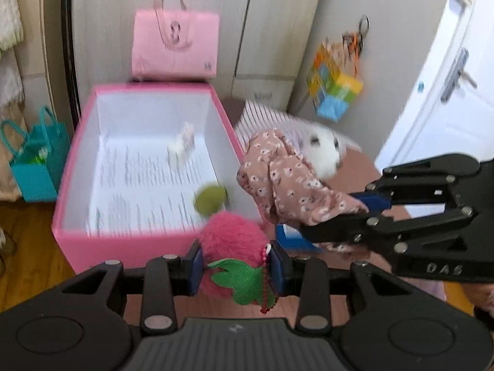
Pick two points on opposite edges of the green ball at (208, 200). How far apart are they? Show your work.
Actual size ≈ 5.1 cm
Opposite edges: (194, 208), (226, 190)
Apparent size = √((226 − 194)² + (208 − 190)²) = 37 px
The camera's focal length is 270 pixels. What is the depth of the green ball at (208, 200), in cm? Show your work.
Distance = focal length × actual size ÷ apparent size = 270 × 5.1 ÷ 37 = 37.2 cm
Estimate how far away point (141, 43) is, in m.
0.806
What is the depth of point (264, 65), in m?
1.165
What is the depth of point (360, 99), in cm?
88.6
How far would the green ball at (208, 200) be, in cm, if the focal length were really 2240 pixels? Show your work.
Distance = focal length × actual size ÷ apparent size = 2240 × 5.1 ÷ 37 = 308.8 cm
